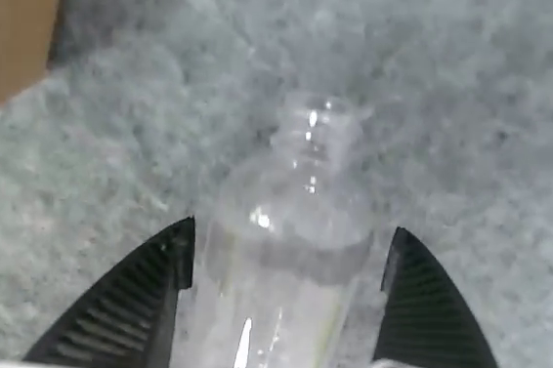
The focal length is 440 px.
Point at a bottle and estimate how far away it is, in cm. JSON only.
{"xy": [289, 239], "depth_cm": 13.0}
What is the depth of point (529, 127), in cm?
12.6
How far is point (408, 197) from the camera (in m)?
0.136
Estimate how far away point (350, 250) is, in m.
0.140
